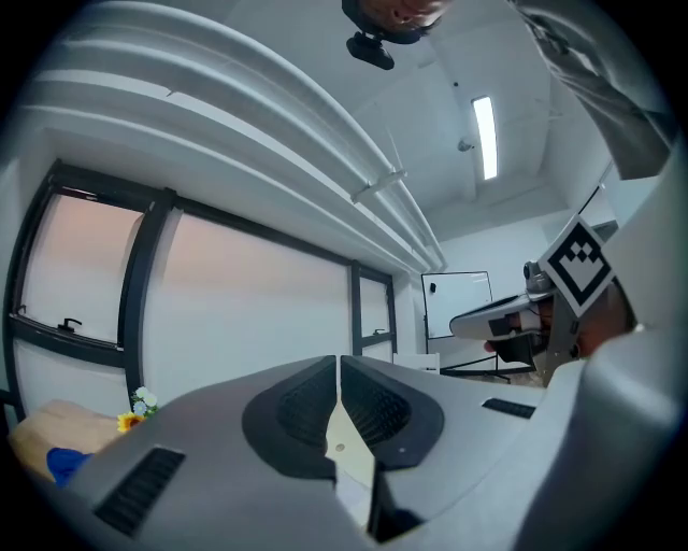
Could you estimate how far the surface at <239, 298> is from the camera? 89.8 cm
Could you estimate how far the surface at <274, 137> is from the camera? 60.3 cm
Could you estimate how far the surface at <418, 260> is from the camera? 240.6 cm
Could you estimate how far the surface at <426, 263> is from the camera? 258.0 cm
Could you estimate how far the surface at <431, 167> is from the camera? 201.1 cm
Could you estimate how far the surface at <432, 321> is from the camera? 194.5 cm
